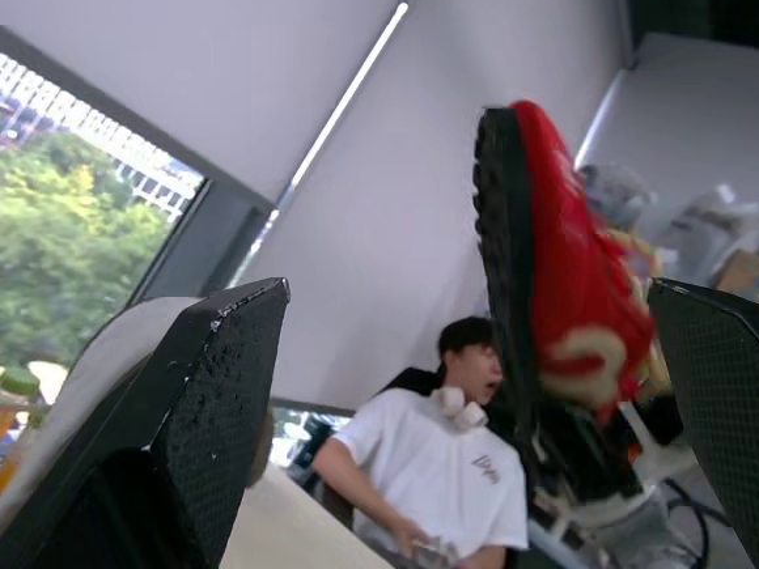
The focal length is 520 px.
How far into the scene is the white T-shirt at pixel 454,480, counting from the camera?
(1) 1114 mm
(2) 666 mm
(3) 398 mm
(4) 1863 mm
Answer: (1) 1114 mm
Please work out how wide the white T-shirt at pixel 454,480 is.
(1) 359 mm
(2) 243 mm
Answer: (2) 243 mm
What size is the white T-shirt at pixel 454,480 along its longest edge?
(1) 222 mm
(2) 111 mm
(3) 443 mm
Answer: (3) 443 mm
